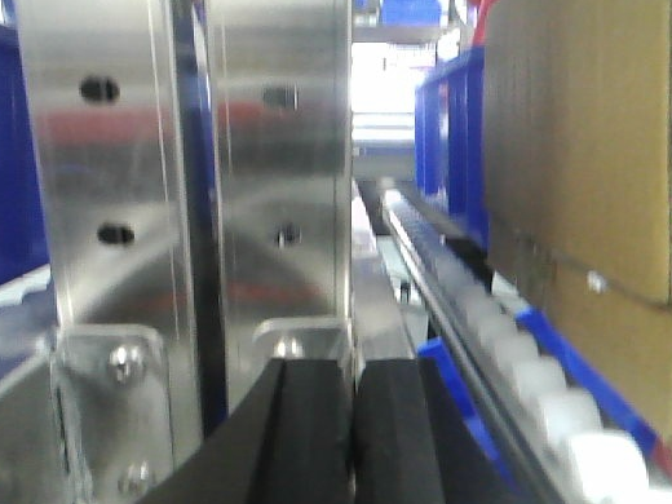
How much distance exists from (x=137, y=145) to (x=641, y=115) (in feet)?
0.61

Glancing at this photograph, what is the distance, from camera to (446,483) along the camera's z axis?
0.261 feet

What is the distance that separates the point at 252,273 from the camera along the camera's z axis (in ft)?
0.79

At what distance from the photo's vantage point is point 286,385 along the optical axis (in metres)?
0.10

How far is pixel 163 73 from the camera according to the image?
210 mm

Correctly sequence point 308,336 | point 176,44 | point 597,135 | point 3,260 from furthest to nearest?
point 3,260, point 597,135, point 308,336, point 176,44

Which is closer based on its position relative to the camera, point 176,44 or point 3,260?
point 176,44

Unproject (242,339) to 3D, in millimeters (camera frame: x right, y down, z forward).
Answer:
(-36, 33, 248)

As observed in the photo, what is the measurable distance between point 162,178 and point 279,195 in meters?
0.04

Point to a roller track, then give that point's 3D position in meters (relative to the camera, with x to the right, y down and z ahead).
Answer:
(522, 371), at (0.096, 0.061, 0.334)

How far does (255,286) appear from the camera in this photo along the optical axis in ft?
0.80

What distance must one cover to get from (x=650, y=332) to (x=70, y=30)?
0.822 feet

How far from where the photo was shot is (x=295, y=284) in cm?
24.3

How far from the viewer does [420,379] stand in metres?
0.10

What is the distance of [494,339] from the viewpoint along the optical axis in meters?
0.37

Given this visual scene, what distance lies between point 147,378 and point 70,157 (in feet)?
0.28

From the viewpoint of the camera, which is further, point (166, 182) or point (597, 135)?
point (597, 135)

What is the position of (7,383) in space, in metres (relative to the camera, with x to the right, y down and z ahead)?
(-0.109, 0.043, 0.217)
